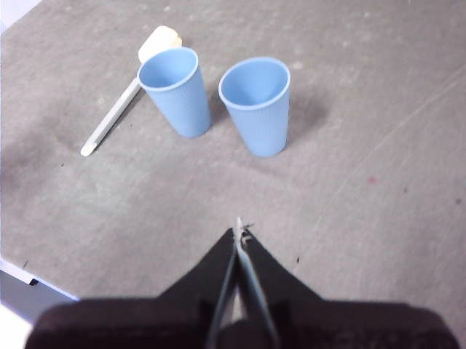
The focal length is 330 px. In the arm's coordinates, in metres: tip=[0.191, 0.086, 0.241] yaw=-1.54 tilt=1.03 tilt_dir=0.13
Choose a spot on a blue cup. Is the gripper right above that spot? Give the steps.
Blue cup: at (170, 78)
Spot straight below the gripper: (276, 346)
Error right in the image ≈ -0.122 m
Error up in the image ≈ 0.327 m
Image right, in the arm's axes = (cos(yaw), sin(yaw)) = (cos(-1.54), sin(-1.54)) = (0.031, -1.000)
Image up, in the arm's axes = (-sin(yaw), cos(yaw)) = (1.000, 0.031)
Move = error right · image right + error up · image up = -0.122 · (0.031, -1.000) + 0.327 · (1.000, 0.031) = (0.323, 0.132) m
Target = tip + move = (0.191, 0.086) + (0.323, 0.132) = (0.514, 0.218) m
Distance to move = √(0.323² + 0.132²) = 0.349 m
Lined up (within 0.02 m)? 0.349 ≥ 0.02, so no
